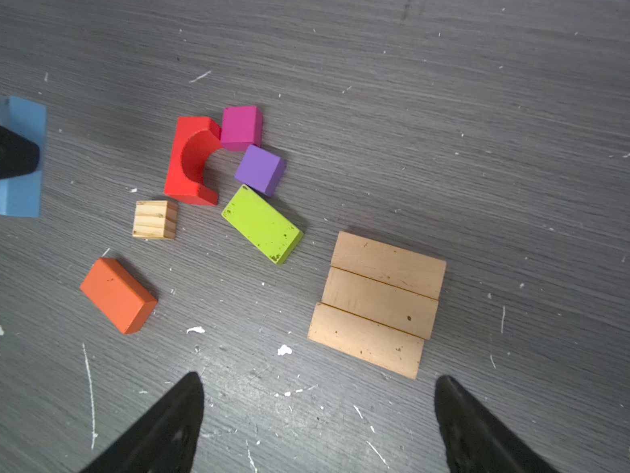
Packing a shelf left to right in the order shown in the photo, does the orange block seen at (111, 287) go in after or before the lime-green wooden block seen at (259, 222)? before
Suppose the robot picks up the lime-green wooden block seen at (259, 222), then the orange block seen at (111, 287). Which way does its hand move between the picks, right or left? left
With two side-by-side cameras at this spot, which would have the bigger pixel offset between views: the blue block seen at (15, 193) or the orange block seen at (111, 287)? the blue block
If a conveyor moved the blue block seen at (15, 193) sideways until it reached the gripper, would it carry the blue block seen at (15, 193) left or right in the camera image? right
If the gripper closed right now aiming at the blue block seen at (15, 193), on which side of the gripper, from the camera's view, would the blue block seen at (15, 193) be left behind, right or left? left
